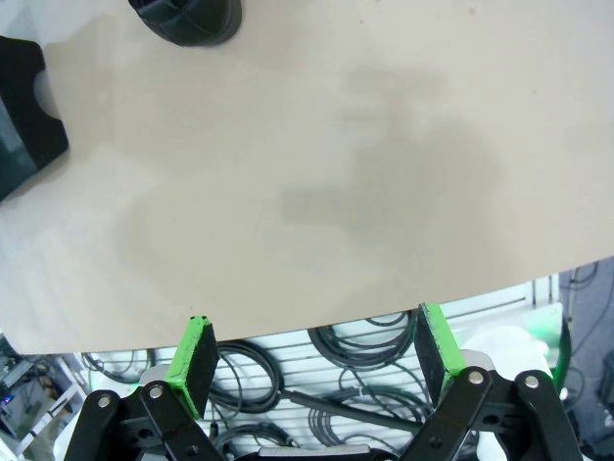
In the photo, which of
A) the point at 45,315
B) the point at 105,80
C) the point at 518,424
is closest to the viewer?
the point at 518,424

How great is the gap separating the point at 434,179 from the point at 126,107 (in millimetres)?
320

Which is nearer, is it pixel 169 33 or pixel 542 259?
pixel 169 33

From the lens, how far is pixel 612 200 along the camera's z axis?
0.261 meters

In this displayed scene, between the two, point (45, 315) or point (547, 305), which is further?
point (45, 315)

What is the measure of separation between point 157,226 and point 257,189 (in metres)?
0.130

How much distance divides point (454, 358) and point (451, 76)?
252 millimetres

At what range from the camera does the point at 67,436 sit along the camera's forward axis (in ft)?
1.698

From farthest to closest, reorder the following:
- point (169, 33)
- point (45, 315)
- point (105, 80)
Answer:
1. point (45, 315)
2. point (105, 80)
3. point (169, 33)

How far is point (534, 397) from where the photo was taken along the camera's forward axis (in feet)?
0.245

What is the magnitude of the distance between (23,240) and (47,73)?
27.0 centimetres

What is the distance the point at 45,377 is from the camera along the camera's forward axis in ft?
6.269

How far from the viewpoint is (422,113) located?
281mm

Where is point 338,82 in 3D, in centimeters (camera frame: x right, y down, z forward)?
(2.7, -12.7, 28.7)

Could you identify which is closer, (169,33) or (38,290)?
(169,33)

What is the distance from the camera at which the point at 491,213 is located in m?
0.297

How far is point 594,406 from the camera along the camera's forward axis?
4.296 feet

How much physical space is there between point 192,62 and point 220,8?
7.9 cm

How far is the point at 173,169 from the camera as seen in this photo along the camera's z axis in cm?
34.4

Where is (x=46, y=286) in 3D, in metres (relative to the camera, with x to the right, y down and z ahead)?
(-0.423, 0.088, 0.460)

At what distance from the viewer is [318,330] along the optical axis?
545mm

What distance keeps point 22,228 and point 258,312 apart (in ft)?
1.350

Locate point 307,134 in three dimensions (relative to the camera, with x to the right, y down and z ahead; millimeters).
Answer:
(1, -85, 308)
